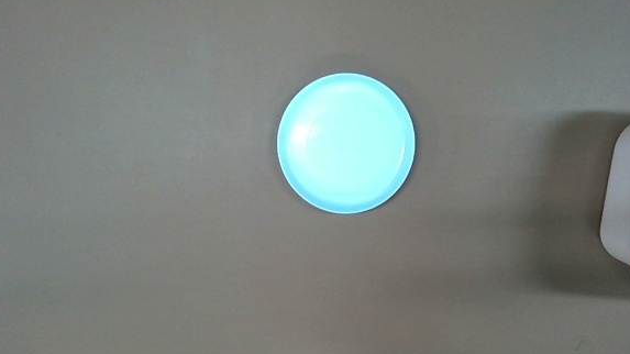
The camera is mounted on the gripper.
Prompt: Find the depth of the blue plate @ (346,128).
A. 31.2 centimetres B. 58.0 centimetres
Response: B

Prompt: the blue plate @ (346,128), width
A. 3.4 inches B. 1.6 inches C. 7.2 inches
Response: C

